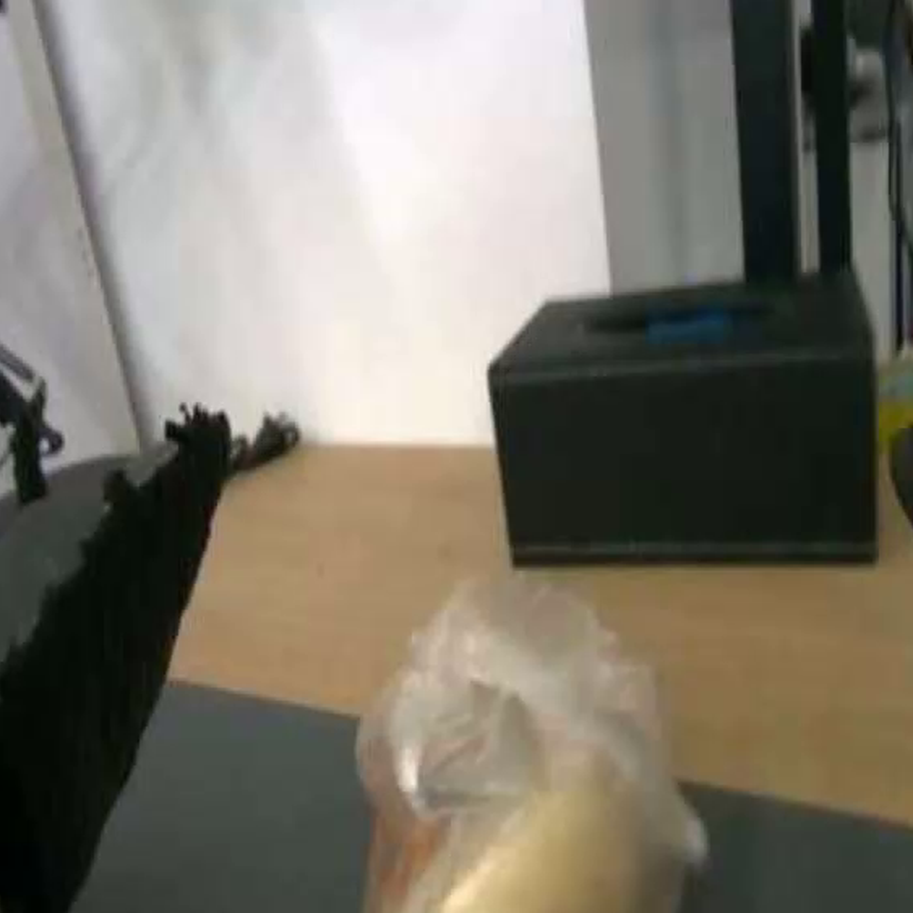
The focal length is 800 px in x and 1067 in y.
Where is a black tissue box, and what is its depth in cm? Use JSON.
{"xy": [693, 422], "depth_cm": 40.7}
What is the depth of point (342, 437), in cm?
72.4
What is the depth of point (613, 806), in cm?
22.1
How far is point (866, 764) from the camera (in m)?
0.288
